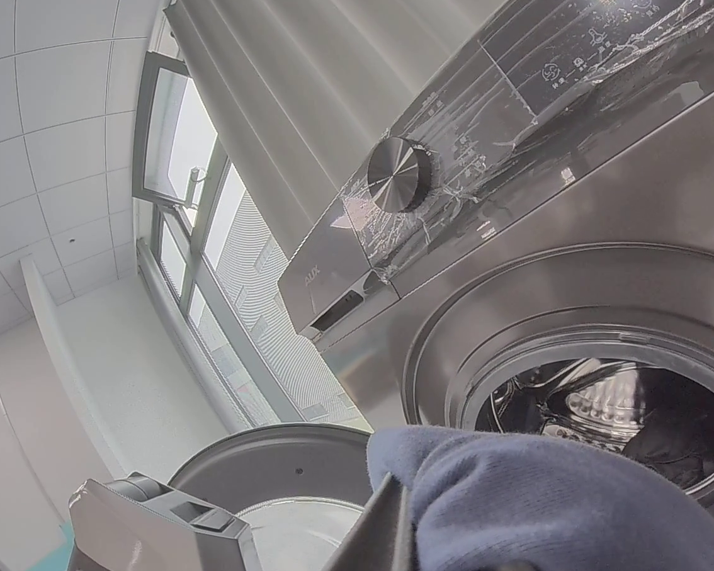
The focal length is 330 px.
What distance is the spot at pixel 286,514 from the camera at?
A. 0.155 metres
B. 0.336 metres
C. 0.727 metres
B. 0.336 metres
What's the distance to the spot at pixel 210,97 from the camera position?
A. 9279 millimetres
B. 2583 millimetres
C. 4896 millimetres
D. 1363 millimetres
D. 1363 millimetres
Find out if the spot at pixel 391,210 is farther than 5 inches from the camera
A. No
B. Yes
B. Yes
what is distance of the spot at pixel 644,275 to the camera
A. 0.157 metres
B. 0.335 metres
A. 0.157 metres
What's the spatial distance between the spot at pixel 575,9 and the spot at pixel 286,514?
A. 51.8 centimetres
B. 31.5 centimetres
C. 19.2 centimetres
A. 51.8 centimetres
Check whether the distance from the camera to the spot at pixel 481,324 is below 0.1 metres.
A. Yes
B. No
B. No
